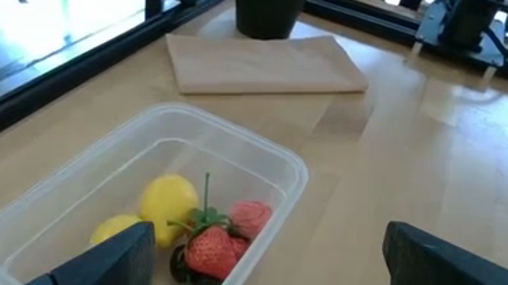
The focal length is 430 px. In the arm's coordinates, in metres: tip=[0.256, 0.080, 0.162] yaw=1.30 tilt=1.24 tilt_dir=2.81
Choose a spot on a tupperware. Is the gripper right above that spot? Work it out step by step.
Tupperware: pixel (50, 213)
Where the gripper would land: below the image
Error right in the image ≈ -0.091 m
Error up in the image ≈ 0.094 m
Image right, in the arm's axes = (cos(yaw), sin(yaw)) = (cos(1.30), sin(1.30)) = (0.267, 0.964)
Image up, in the arm's axes = (-sin(yaw), cos(yaw)) = (-0.964, 0.267)
Move = error right * image right + error up * image up = -0.091 * (0.267, 0.964) + 0.094 * (-0.964, 0.267) = (-0.115, -0.063) m
Target = tip + move = (0.256, 0.080) + (-0.115, -0.063) = (0.141, 0.017) m
Length of the move = sqrt((-0.115)^2 + (-0.063)^2) = 0.131 m
Lined up (within 0.02 m)? 0.131 >= 0.02, so no
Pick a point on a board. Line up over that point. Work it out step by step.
Board: pixel (263, 63)
Where the gripper would land: below the image
Error right in the image ≈ 0.058 m
Error up in the image ≈ 0.414 m
Image right, in the arm's axes = (cos(yaw), sin(yaw)) = (cos(1.30), sin(1.30)) = (0.267, 0.964)
Image up, in the arm's axes = (-sin(yaw), cos(yaw)) = (-0.964, 0.267)
Move = error right * image right + error up * image up = 0.058 * (0.267, 0.964) + 0.414 * (-0.964, 0.267) = (-0.384, 0.166) m
Target = tip + move = (0.256, 0.080) + (-0.384, 0.166) = (-0.128, 0.246) m
Length of the move = sqrt((-0.384)^2 + 0.166^2) = 0.418 m
Lined up already (within 0.02 m)? 0.418 >= 0.02, so no
